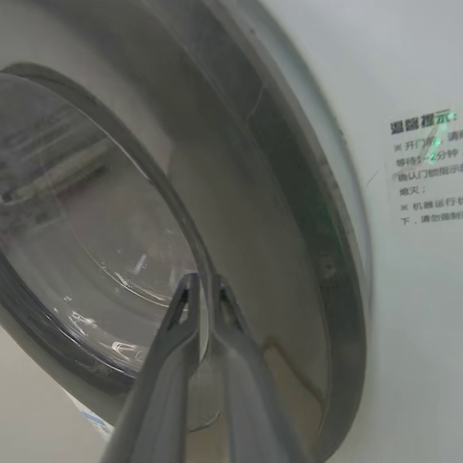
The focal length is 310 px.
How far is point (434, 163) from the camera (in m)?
0.101
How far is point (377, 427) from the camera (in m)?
0.165
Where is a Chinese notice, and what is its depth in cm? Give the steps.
Location: (436, 163)
Edges: (432, 112), (442, 226)
Size in the image = sqrt((442 - 432)^2 + (226 - 112)^2) = 114 px
Physical size ≈ 3.9 cm
Distance from the camera = focal length * physical size / size in the image = 310 * 3.9 / 114 = 10.6 cm
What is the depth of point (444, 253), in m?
0.112
